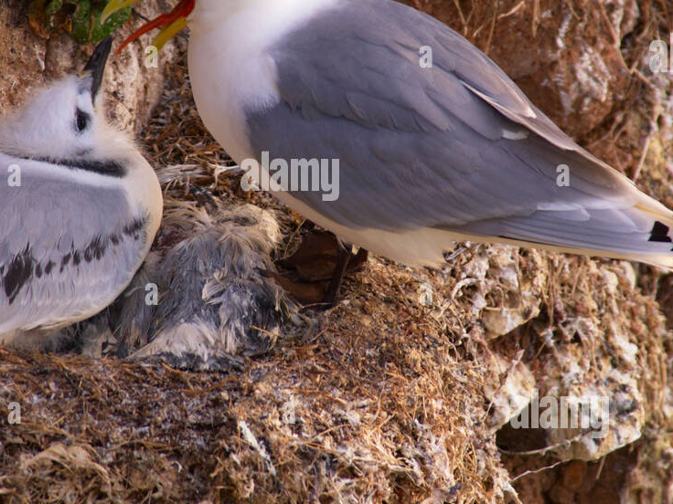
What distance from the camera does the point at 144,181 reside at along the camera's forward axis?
3546 millimetres

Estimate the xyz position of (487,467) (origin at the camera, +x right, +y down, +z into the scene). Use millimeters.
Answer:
(509, 726, 3788)

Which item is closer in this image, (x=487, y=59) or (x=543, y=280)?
(x=487, y=59)

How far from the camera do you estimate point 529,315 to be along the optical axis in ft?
14.7

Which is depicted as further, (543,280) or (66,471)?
(543,280)

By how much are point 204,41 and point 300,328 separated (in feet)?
3.11

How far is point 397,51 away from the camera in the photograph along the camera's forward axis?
3295 millimetres

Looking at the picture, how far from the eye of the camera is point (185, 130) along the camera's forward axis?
4.33m

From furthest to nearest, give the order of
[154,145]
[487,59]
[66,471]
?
[154,145], [487,59], [66,471]

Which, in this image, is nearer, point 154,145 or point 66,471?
point 66,471

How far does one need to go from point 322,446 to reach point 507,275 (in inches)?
61.5

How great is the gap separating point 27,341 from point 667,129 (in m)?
2.98

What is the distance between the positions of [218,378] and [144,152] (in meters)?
1.29

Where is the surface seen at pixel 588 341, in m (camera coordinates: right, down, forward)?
(1.04, 0.37, 4.65)

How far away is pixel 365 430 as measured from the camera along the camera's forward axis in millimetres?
3161

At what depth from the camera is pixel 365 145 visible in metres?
3.23

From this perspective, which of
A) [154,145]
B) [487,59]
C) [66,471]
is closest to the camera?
[66,471]

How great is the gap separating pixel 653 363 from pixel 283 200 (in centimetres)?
217

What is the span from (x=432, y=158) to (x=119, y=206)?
98cm

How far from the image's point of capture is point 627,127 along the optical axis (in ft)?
15.9

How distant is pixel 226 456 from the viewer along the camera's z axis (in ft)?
9.64

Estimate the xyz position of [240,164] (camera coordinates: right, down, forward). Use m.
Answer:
(-0.29, -0.27, 3.37)

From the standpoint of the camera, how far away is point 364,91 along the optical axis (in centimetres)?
323
